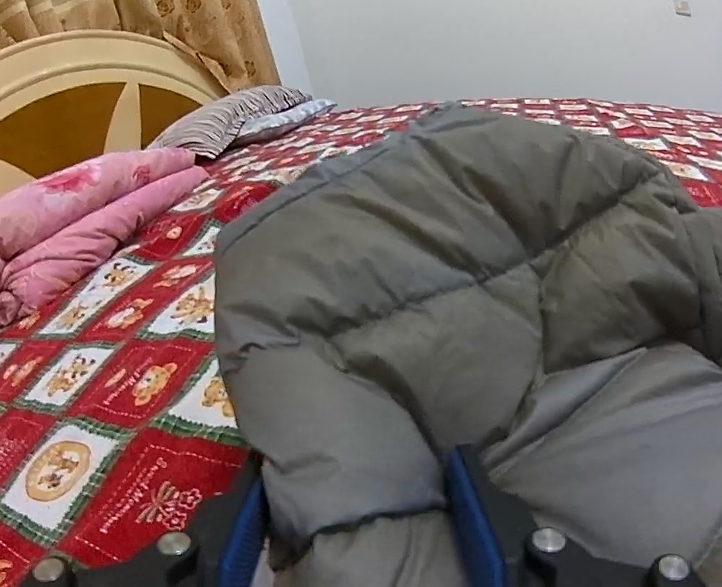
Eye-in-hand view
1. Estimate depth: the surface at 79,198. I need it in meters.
The range from the camera to the surface at 79,198 is 0.568 meters.
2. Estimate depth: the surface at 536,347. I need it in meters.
The range from the camera to the surface at 536,347 is 0.137 meters.
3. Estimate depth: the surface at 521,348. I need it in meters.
The range from the camera to the surface at 521,348 is 0.134 meters.
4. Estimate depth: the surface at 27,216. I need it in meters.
The range from the camera to the surface at 27,216 is 0.486 meters.
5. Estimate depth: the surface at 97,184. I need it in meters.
The range from the camera to the surface at 97,184 is 0.602 meters.
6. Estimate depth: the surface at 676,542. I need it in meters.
The range from the camera to the surface at 676,542 is 0.075 meters.
